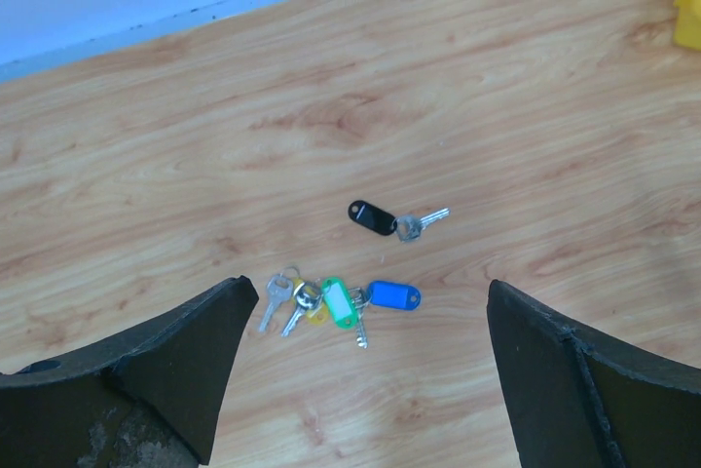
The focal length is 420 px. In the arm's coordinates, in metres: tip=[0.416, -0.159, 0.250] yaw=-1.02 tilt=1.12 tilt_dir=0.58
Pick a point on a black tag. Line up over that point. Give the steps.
Black tag: at (387, 218)
Spot straight below the gripper: (381, 317)
Offset right in the image ≈ 0.006 m
Offset up in the image ≈ 0.089 m
Image right, in the arm's axes = (cos(yaw), sin(yaw)) = (cos(-1.02), sin(-1.02)) = (0.523, -0.852)
Image up, in the arm's axes = (-sin(yaw), cos(yaw)) = (0.852, 0.523)
Move = offset right · image right + offset up · image up = 0.006 · (0.523, -0.852) + 0.089 · (0.852, 0.523) = (0.079, 0.041) m
Goal = tip + move = (0.416, -0.159) + (0.079, 0.041) = (0.495, -0.118) m
Distance to move = √(0.079² + 0.041²) = 0.089 m
Lined up to begin with (within 0.02 m)? 0.089 ≥ 0.02, so no
